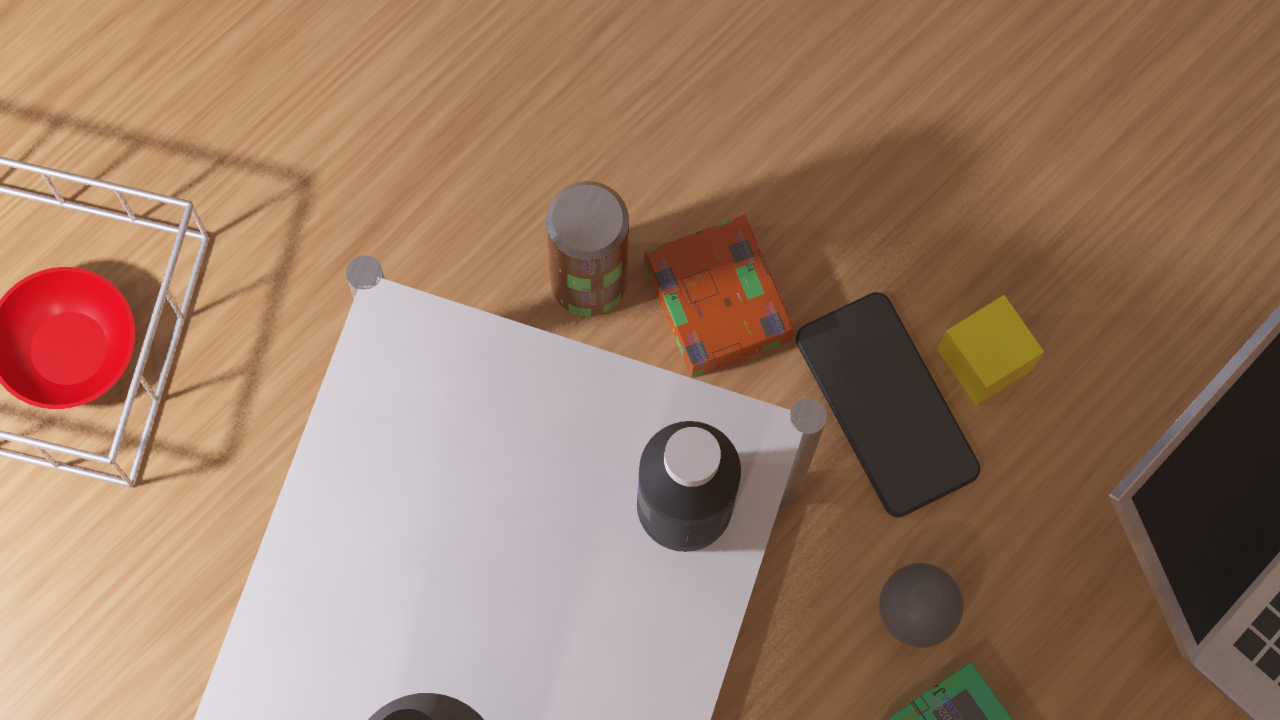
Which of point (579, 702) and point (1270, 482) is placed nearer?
point (579, 702)

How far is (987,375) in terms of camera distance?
159.8cm

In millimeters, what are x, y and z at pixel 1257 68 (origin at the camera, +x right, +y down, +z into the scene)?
(439, -207, 1712)

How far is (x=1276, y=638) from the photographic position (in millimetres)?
1589

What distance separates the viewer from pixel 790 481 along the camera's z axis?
1.546 metres

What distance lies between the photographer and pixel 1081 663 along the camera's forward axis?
1.594 m

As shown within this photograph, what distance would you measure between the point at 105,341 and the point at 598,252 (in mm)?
361

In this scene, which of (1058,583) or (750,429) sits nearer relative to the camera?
(750,429)

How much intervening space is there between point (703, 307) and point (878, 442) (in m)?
0.149

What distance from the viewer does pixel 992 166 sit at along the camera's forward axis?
5.539 feet

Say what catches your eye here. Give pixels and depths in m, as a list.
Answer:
- box (718,295): 1.631 m
- bowl (63,337): 1.640 m

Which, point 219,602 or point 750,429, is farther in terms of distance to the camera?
point 219,602

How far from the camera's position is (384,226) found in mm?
1669

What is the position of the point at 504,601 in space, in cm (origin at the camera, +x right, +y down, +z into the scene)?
(-7.9, 14.0, 139.4)

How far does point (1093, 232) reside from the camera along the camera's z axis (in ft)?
5.500

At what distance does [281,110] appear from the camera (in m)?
1.691

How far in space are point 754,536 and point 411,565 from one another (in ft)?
0.658

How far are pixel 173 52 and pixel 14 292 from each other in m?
0.211
